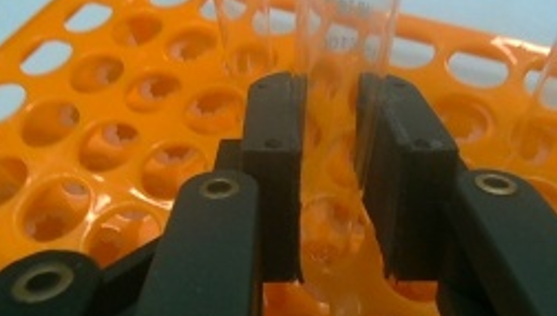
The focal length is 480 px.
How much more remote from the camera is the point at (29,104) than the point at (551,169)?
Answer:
~0.030 meters
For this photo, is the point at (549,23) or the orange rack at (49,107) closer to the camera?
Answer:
the orange rack at (49,107)
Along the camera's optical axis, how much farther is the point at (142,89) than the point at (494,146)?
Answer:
~0.029 meters
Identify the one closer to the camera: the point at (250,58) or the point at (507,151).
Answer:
the point at (507,151)
